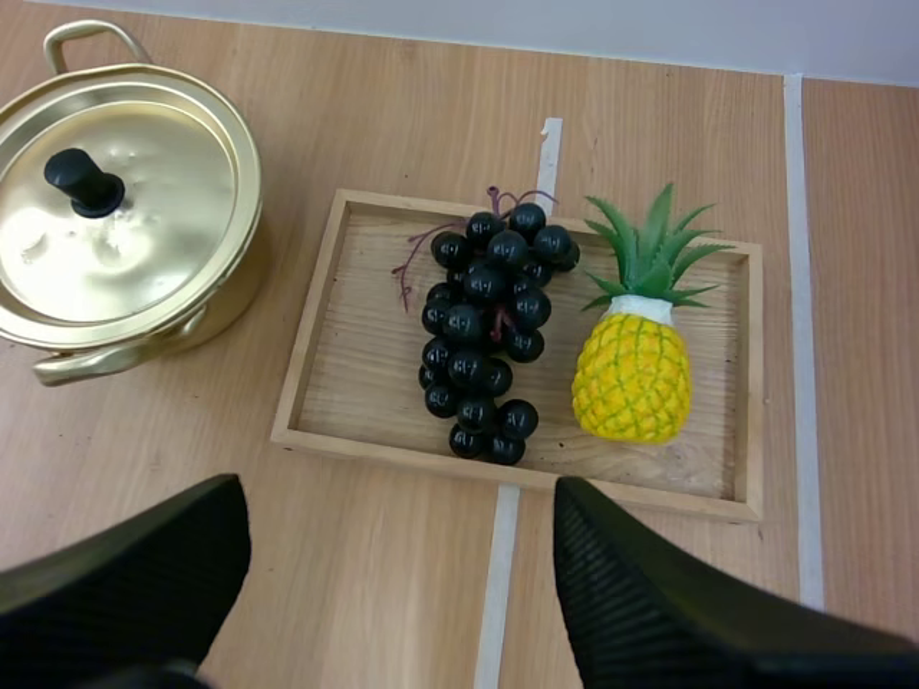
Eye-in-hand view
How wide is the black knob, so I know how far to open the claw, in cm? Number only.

2.1

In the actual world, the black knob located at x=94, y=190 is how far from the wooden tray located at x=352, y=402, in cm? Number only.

17.1

